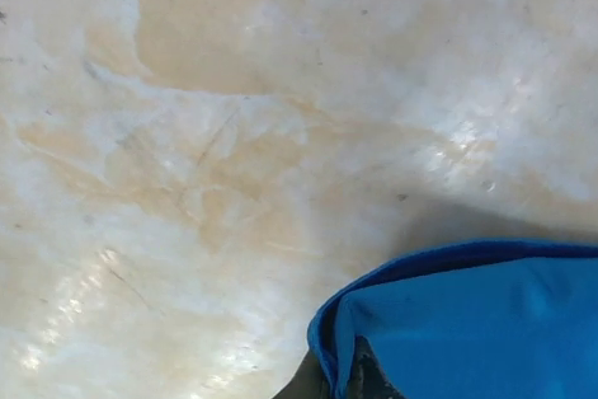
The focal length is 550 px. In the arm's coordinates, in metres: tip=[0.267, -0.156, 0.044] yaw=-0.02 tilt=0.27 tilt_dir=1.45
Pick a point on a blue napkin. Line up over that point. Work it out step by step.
Blue napkin: pixel (569, 351)
Going straight down, the gripper lands at: (339, 282)
Gap right in the image ≈ 0.076 m
Gap up in the image ≈ -0.022 m
Image right, in the arm's axes = (cos(yaw), sin(yaw)) = (cos(-0.02), sin(-0.02)) = (1.000, -0.020)
Image up, in the arm's axes = (-sin(yaw), cos(yaw)) = (0.020, 1.000)
Move = gap right * image right + gap up * image up = 0.076 * (1.000, -0.020) + (-0.022) * (0.020, 1.000) = (0.076, -0.024) m
Goal = tip + move = (0.267, -0.156) + (0.076, -0.024) = (0.343, -0.180) m
Length of the move = sqrt(0.076^2 + (-0.024)^2) = 0.080 m
Already lined up (within 0.02 m)? 0.080 >= 0.02, so no
